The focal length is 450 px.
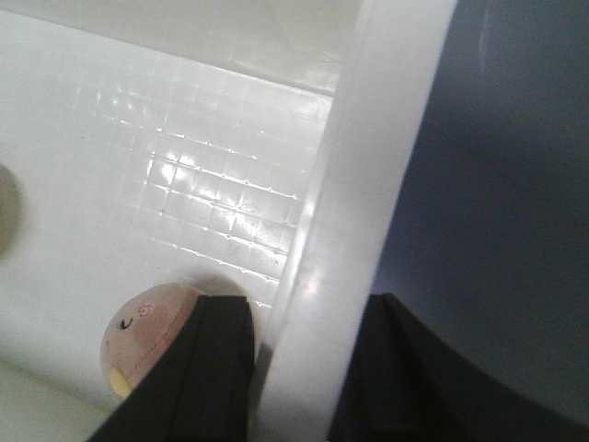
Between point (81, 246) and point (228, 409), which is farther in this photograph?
point (81, 246)

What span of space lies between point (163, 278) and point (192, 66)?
0.494 feet

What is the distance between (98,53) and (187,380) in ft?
1.040

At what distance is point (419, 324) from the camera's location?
9.4cm

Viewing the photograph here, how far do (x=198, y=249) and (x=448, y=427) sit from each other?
270 mm

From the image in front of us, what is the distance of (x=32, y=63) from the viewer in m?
0.342

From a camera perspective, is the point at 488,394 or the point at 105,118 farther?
the point at 105,118

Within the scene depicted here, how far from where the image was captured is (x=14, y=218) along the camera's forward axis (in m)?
0.340

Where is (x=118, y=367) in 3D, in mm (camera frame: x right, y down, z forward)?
(-99, 91, 258)

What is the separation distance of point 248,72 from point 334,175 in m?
0.242

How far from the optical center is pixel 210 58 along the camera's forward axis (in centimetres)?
30.6

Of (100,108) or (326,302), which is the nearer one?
(326,302)

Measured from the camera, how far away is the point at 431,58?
82mm

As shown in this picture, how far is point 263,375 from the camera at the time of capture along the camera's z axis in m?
0.085

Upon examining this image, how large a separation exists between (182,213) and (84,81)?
0.123 m

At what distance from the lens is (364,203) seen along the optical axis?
0.081m

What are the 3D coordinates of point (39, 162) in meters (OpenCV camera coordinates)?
(-0.191, -0.033, 0.342)

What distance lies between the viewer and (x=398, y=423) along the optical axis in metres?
0.071

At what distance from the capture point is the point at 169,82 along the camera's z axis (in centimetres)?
32.3

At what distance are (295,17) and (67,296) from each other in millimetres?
264

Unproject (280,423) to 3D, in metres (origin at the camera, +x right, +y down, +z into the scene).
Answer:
(-0.002, 0.039, 0.082)
